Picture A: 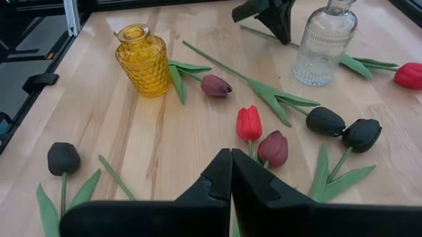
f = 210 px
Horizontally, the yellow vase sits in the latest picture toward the left.
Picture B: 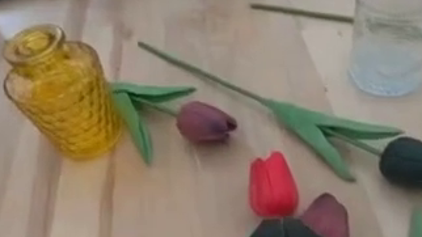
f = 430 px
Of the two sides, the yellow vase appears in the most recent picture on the left.
